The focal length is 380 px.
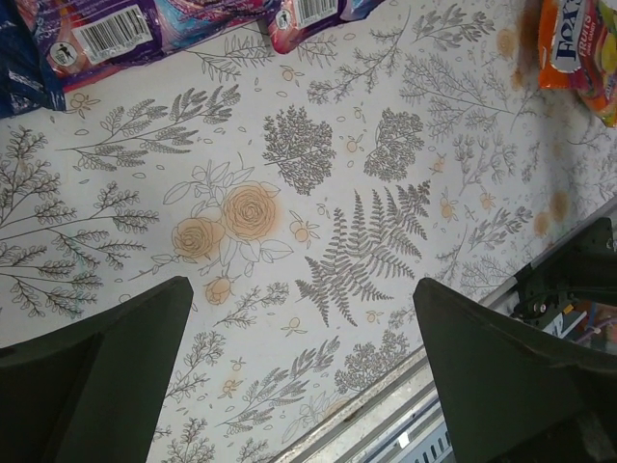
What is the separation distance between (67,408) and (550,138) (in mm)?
502

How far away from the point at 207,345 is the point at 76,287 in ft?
0.289

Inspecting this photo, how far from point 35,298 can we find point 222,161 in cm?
13.2

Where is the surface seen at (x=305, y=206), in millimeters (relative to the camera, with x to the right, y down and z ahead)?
(-4, -22, 280)

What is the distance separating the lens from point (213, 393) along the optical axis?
0.847 feet

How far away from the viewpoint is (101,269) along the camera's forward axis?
218 mm

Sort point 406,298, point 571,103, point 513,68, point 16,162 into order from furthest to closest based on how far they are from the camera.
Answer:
point 571,103 > point 513,68 > point 406,298 > point 16,162

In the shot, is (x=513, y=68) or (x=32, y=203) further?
(x=513, y=68)

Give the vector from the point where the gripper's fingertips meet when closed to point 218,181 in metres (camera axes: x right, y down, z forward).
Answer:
(-0.057, -0.055, 0.098)

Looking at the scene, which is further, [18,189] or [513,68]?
[513,68]

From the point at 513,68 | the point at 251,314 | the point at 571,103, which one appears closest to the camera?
the point at 251,314

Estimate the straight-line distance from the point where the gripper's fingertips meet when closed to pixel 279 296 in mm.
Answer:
131

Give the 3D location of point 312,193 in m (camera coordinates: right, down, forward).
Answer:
(0.002, -0.033, 0.282)

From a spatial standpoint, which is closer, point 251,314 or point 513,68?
point 251,314

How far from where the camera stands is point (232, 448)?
0.269 metres

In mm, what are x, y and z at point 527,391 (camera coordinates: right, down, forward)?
(44, 31, 75)

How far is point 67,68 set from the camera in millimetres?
189

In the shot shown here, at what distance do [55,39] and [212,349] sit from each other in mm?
199

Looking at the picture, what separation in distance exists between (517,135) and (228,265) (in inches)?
13.20

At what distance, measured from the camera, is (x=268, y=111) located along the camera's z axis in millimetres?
259

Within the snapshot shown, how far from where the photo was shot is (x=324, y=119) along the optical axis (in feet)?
0.923

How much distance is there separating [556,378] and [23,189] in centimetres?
24.1

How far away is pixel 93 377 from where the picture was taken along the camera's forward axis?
8.2cm

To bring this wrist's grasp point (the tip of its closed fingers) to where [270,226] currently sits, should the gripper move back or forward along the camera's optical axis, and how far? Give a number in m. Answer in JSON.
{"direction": "forward", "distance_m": 0.119}

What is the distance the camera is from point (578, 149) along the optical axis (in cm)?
45.8

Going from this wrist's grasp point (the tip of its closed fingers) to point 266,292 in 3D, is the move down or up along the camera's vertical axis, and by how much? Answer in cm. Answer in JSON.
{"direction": "down", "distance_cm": 2.2}

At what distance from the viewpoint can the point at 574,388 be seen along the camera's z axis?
6.2cm
